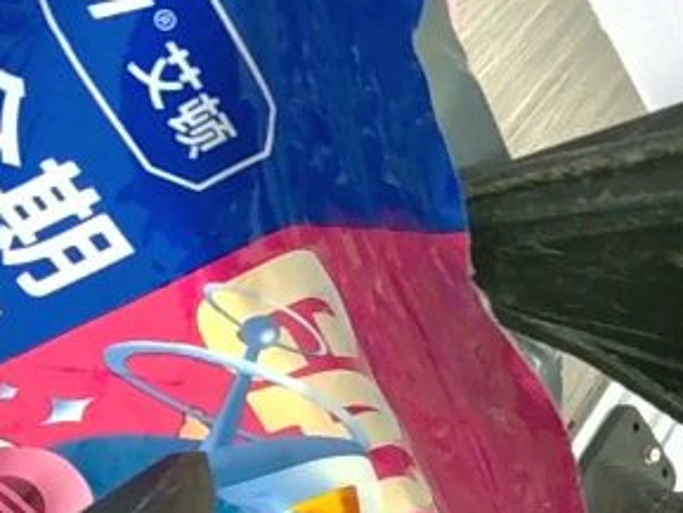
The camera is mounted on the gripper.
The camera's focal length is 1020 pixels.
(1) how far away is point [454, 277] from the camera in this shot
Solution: 0.132 m
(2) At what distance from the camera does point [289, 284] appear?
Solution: 0.164 m
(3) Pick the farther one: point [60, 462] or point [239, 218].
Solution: point [60, 462]
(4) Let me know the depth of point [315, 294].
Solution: 0.164 m
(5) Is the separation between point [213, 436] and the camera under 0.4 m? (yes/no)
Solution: yes
